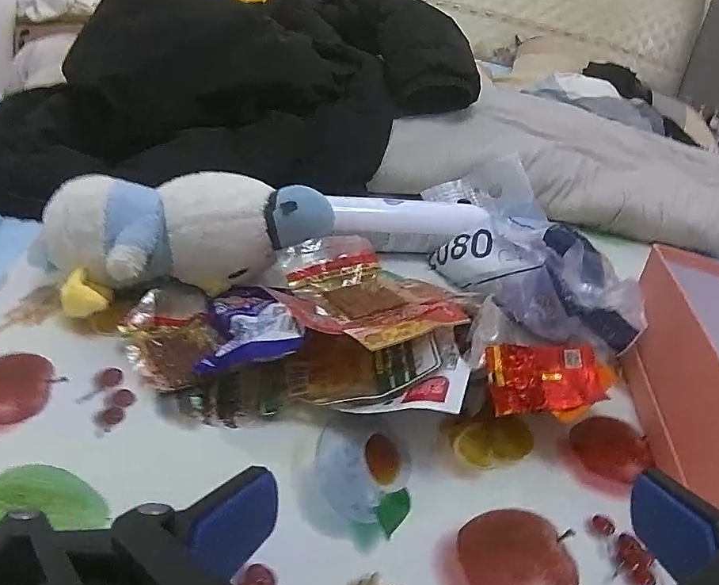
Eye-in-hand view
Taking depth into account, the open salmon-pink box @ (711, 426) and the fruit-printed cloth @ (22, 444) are 50 cm apart.
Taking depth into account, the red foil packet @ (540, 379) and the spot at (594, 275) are 18 cm apart.
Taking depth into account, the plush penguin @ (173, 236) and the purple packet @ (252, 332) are 12 cm apart.
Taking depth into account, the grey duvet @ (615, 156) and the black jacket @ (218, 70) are 66 cm apart.
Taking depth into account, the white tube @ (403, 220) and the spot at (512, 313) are 16 cm apart.
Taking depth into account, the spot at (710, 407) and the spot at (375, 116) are 58 cm apart.
